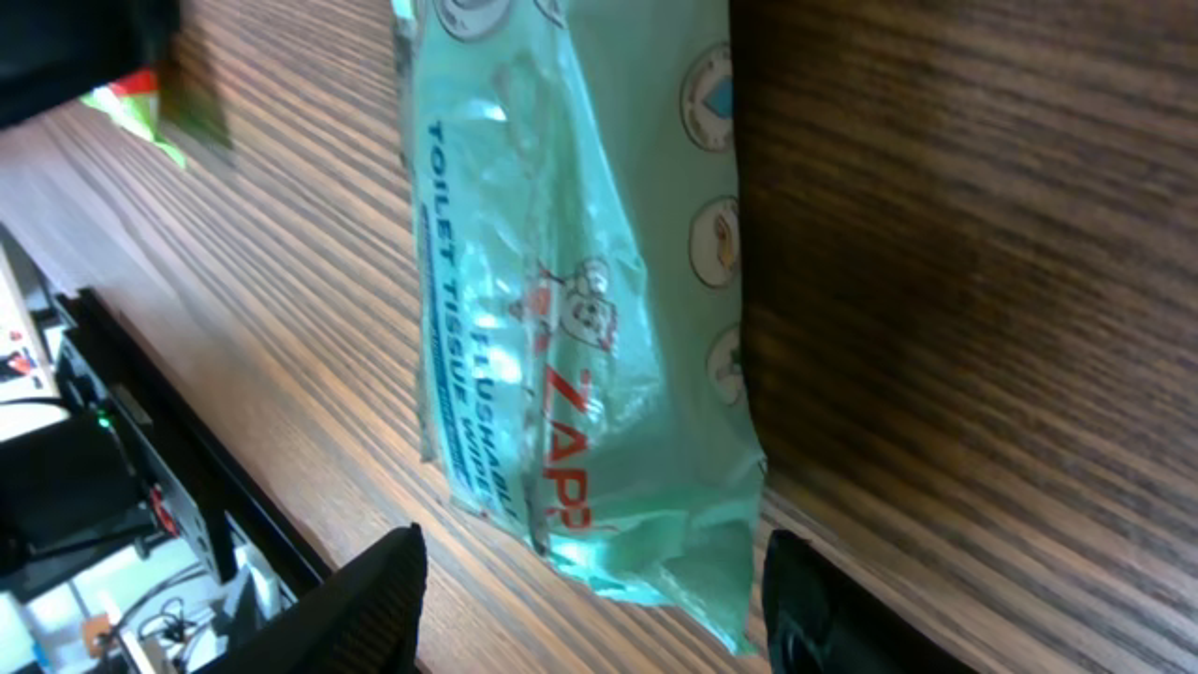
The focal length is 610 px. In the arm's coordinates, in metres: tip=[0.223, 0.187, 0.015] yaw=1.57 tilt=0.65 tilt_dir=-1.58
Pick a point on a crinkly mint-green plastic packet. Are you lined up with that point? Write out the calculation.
Crinkly mint-green plastic packet: at (592, 439)
Going straight down, the gripper lands at: (591, 558)
Error right in the picture ≈ 0.004 m
Error up in the picture ≈ 0.026 m
Picture right, in the arm's axes = (cos(yaw), sin(yaw)) = (cos(1.57), sin(1.57)) = (0.001, 1.000)
Picture up, in the arm's axes = (-sin(yaw), cos(yaw)) = (-1.000, 0.001)
Move = error right · picture right + error up · picture up = 0.004 · (0.001, 1.000) + 0.026 · (-1.000, 0.001) = (-0.026, 0.004) m
Goal = tip + move = (0.223, 0.187) + (-0.026, 0.004) = (0.197, 0.191) m
Length of the move = √((-0.026)² + 0.004²) = 0.026 m
Lined up (within 0.02 m)? 0.026 ≥ 0.02, so no
